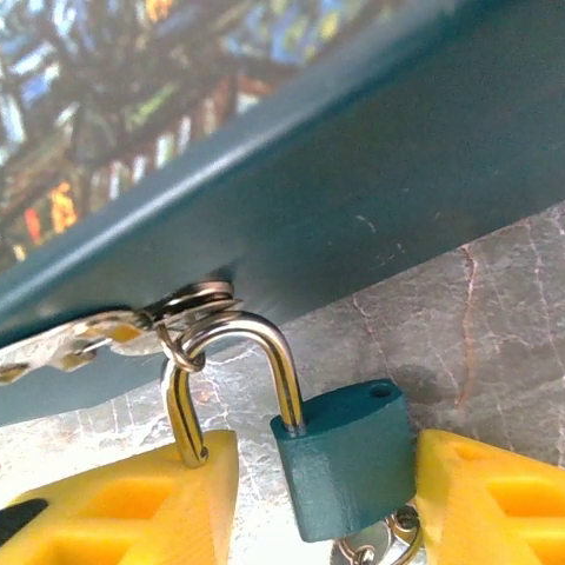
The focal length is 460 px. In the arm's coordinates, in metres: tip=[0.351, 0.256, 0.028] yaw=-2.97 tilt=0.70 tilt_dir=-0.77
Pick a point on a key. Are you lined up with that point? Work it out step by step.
Key: at (406, 519)
Going straight down, the gripper lands at: (329, 451)
Error right in the image ≈ 0.013 m
Error up in the image ≈ -0.015 m
Image right, in the arm's axes = (cos(yaw), sin(yaw)) = (cos(-2.97), sin(-2.97)) = (-0.985, -0.171)
Image up, in the arm's axes = (-sin(yaw), cos(yaw)) = (0.171, -0.985)
Move = error right · image right + error up · image up = 0.013 · (-0.985, -0.171) + (-0.015) · (0.171, -0.985) = (-0.015, 0.013) m
New position = tip + move = (0.351, 0.256) + (-0.015, 0.013) = (0.336, 0.269) m
Distance to move = √((-0.015)² + 0.013²) = 0.01985 m
Lined up (within 0.02 m)? 0.01985 < 0.02, so yes
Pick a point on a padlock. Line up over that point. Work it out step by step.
Padlock: at (344, 453)
Going straight down, the gripper lands at: (329, 451)
Error right in the image ≈ 0.008 m
Error up in the image ≈ 0.004 m
Image right, in the arm's axes = (cos(yaw), sin(yaw)) = (cos(-2.97), sin(-2.97)) = (-0.985, -0.171)
Image up, in the arm's axes = (-sin(yaw), cos(yaw)) = (0.171, -0.985)
Move = error right · image right + error up · image up = 0.008 · (-0.985, -0.171) + 0.004 · (0.171, -0.985) = (-0.007, -0.005) m
New position = tip + move = (0.351, 0.256) + (-0.007, -0.005) = (0.344, 0.251) m
Distance to move = √((-0.007)² + (-0.005)²) = 0.009 m
Lined up already (within 0.02 m)? 0.009 < 0.02, so yes
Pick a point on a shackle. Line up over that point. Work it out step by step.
Shackle: at (240, 330)
Going straight down, the gripper lands at: (329, 451)
Error right in the image ≈ -0.002 m
Error up in the image ≈ 0.026 m
Image right, in the arm's axes = (cos(yaw), sin(yaw)) = (cos(-2.97), sin(-2.97)) = (-0.985, -0.171)
Image up, in the arm's axes = (-sin(yaw), cos(yaw)) = (0.171, -0.985)
Move = error right · image right + error up · image up = -0.002 · (-0.985, -0.171) + 0.026 · (0.171, -0.985) = (0.006, -0.025) m
New position = tip + move = (0.351, 0.256) + (0.006, -0.025) = (0.357, 0.231) m
Distance to move = √(0.006² + (-0.025)²) = 0.026 m
Lined up already (within 0.02 m)? 0.026 ≥ 0.02, so no
